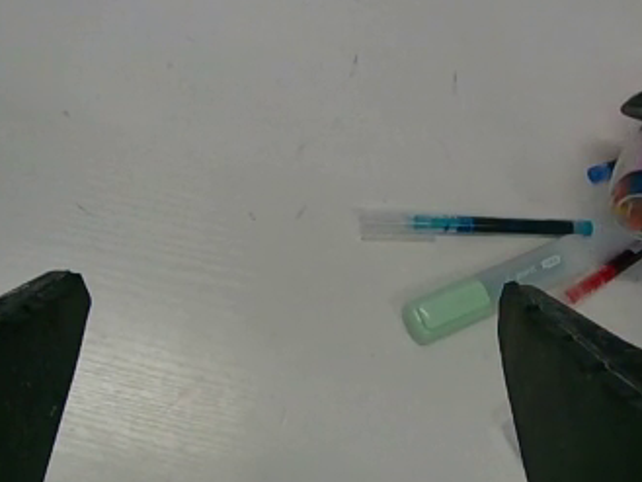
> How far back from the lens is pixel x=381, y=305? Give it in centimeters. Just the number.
42
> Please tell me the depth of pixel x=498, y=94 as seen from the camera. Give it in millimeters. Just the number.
473
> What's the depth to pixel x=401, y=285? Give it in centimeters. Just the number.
42
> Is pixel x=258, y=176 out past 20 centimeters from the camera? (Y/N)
Y
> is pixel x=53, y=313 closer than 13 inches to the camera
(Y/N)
Y
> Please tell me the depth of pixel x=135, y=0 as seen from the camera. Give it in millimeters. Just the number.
445
